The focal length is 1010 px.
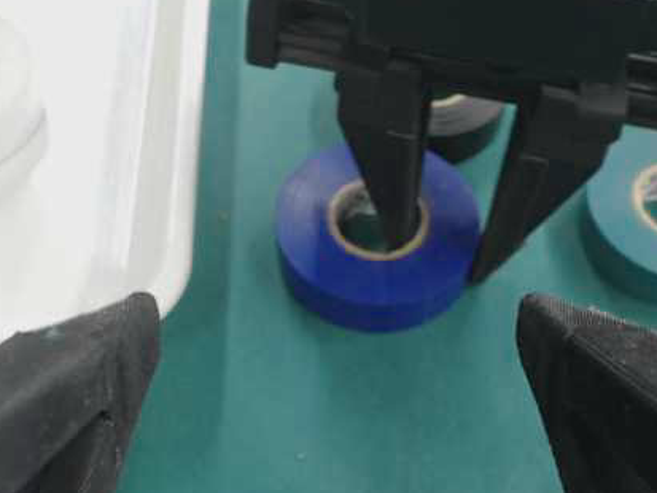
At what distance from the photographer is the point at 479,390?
344 mm

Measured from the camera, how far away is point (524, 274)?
373mm

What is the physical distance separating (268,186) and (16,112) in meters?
0.100

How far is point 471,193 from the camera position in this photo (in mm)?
369

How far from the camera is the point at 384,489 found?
1.054 ft

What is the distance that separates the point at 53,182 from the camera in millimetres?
390

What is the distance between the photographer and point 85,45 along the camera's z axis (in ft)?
1.422

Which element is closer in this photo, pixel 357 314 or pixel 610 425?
pixel 610 425

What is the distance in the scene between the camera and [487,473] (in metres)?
0.326

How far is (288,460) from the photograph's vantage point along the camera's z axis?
32.6 cm

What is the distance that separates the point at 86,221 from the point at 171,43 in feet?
0.264

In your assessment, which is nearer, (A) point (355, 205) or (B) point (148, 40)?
(A) point (355, 205)

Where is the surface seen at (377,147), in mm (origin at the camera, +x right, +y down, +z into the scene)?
(15, -30, 307)

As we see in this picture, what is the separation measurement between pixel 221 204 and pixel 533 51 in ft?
0.553

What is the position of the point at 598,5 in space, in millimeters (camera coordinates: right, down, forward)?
(62, -55, 233)

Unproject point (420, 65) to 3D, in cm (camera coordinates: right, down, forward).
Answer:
(2.6, -5.1, 28.6)

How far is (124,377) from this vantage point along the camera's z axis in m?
0.146

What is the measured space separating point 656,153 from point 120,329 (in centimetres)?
29.4

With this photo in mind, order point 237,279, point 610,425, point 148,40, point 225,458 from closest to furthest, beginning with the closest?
1. point 610,425
2. point 225,458
3. point 237,279
4. point 148,40

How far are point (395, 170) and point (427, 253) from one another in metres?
0.049

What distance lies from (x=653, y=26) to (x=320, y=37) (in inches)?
3.91

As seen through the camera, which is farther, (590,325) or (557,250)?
(557,250)

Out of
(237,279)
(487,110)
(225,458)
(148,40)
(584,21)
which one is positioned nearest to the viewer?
(584,21)
